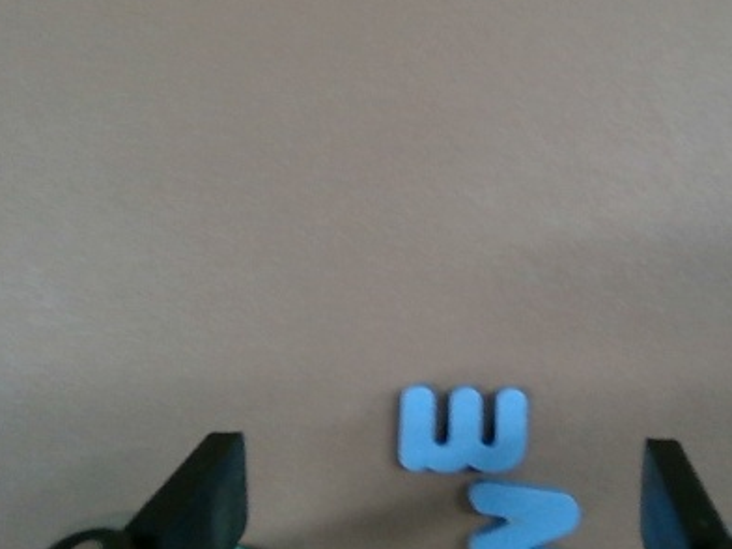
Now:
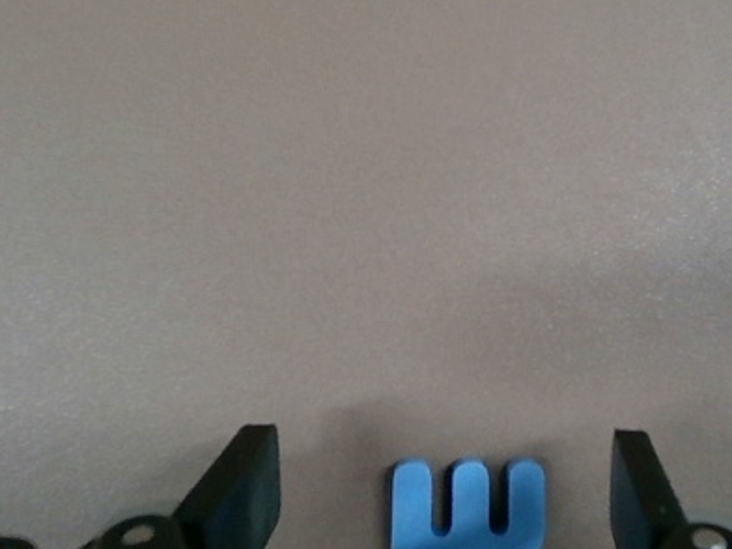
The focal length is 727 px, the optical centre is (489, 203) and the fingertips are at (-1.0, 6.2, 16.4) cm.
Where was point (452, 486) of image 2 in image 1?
[450, 407]
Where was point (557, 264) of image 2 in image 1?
[542, 228]
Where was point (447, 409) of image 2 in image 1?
[447, 346]
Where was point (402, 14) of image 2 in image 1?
[417, 9]
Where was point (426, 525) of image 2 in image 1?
[428, 437]
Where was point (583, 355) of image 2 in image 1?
[565, 305]
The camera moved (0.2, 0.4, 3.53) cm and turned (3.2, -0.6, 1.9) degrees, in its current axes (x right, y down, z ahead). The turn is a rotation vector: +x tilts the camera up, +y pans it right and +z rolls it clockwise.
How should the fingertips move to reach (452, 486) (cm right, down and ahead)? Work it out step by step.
Match in image 1: (450, 407)
Lens distortion: small
Corrected for the turn = (450, 407) rotated by (-3.2, 0.6, -1.9) degrees = (465, 453)
Shift in y = 453 - 486 = -33 px
Pixels from centre = 453 - 203 = 250 px
Depth = (focal length * move down - pixels from centre * move ahead) / shift = (727 * 0.4 - 250 * 3.53) / (-33) = (290.8 - 882.5) / (-33) = -591.7 / (-33) = 17.9 cm
Right of the camera = (x - centre x) * depth / focal length = (452 - 489) * 17.9 / 727 = -0.9 cm
Down from the camera = (y - centre y) * depth / focal length = (486 - 203) * 17.9 / 727 = 7.0 cm
Offset = (right, down, depth) - fingertips = (-0.9, 7.0, 17.9) - (-1.0, 6.2, 16.4) = (0.1, 0.8, 1.5) cm
Would closing now pinch that exact spot? maybe
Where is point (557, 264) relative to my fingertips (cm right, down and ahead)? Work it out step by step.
Match in image 1: (542, 228)
Lens distortion: small
Corrected for the turn = (542, 228) rotated by (-3.2, 0.6, -1.9) degrees = (551, 267)
Shift in x = 551 - 557 = -6 px, too small to triangulate
Depth ~ 19.3 cm
Right of the camera = (x - centre x) * depth / focal length = (557 - 489) * 19.3 / 727 = 1.8 cm
Down from the camera = (y - centre y) * depth / focal length = (264 - 203) * 19.3 / 727 = 1.6 cm
Offset = (right, down, depth) - fingertips = (1.8, 1.6, 19.3) - (-1.0, 6.2, 16.4) = (2.8, -4.6, 2.9) cm
Would closing now pinch that exact spot? no
